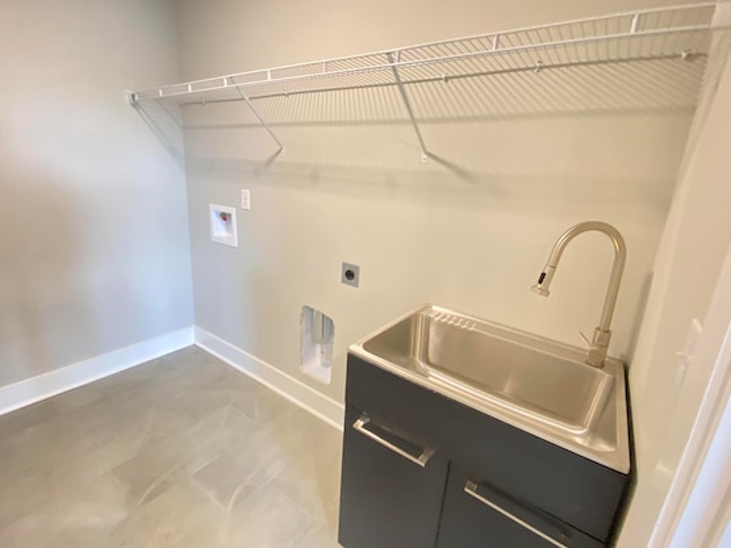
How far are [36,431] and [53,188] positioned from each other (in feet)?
4.44

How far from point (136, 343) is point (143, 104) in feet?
5.48

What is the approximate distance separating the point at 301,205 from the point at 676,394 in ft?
5.78

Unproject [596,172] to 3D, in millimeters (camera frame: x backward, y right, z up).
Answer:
(-1127, 781, 344)

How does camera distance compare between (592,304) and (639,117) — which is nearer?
(639,117)

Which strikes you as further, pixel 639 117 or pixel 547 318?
pixel 547 318

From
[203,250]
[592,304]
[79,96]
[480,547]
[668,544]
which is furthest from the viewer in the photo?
[203,250]

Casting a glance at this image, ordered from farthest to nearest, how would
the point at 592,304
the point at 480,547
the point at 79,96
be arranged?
1. the point at 79,96
2. the point at 592,304
3. the point at 480,547

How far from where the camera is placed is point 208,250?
104 inches

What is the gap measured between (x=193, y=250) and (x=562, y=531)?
9.00 ft

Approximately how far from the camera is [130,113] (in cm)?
224

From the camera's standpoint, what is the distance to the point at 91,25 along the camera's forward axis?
2.00 m

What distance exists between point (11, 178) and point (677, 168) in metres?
2.98

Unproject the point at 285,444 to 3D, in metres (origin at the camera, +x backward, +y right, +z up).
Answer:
(-2.00, -0.44, -0.95)

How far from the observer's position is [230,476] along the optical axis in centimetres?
179

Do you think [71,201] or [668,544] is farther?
[71,201]

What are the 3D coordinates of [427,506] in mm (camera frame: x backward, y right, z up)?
(-1094, 196, -717)

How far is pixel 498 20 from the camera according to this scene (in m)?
1.20

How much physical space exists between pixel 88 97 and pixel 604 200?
2719 millimetres

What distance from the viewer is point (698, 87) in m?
0.93

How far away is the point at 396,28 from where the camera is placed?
143 cm

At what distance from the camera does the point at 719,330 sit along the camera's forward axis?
40 cm

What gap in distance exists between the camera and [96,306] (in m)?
2.40
